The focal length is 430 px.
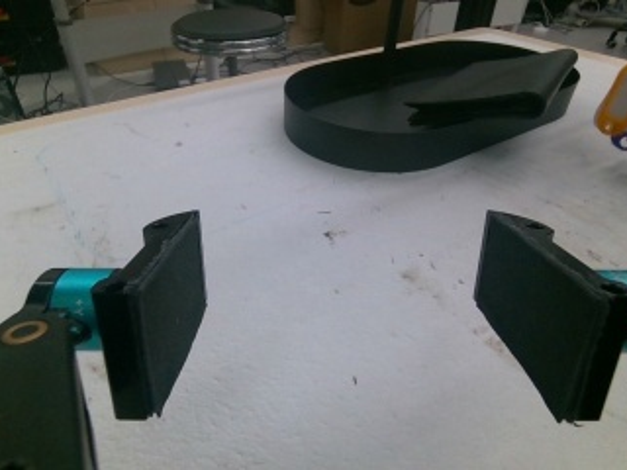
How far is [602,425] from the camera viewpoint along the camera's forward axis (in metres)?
0.158

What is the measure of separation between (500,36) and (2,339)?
768 mm

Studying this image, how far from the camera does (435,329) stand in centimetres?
19.0

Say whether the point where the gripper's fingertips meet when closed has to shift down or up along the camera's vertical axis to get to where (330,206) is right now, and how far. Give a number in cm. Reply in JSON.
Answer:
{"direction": "up", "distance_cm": 2.4}

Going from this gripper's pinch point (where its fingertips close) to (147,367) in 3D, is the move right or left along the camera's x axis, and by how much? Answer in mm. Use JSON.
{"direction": "left", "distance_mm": 36}

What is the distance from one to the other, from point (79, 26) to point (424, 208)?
5.469ft

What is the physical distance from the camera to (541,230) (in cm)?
9.6

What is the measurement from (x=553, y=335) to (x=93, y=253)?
215 mm

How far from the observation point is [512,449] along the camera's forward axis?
0.493 feet

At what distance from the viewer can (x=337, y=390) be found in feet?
0.542

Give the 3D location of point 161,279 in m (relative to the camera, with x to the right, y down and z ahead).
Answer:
(-0.028, 0.008, 0.078)

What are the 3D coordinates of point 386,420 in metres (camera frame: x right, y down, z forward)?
(0.027, 0.068, 0.157)

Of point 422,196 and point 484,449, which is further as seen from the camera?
point 422,196

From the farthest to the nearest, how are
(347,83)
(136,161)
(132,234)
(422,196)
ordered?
1. (347,83)
2. (136,161)
3. (422,196)
4. (132,234)

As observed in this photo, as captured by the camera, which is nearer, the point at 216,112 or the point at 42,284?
the point at 42,284

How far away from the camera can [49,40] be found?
2.067 m

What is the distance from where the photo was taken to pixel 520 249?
3.65 inches

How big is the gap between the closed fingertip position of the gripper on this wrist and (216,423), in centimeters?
8.5

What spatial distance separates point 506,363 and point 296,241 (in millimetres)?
117

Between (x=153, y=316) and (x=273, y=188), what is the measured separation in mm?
207

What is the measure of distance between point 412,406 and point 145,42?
72.60 inches

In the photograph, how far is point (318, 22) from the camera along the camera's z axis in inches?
104.01

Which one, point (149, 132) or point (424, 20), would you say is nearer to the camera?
point (149, 132)

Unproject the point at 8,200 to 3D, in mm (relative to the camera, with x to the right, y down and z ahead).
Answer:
(-190, -21, 257)

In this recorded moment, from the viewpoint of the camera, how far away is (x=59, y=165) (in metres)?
0.292

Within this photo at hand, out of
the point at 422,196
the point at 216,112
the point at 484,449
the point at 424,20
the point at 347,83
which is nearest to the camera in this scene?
the point at 484,449

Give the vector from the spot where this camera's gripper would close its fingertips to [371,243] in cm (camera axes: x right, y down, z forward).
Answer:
(2.4, -0.1, 12.2)
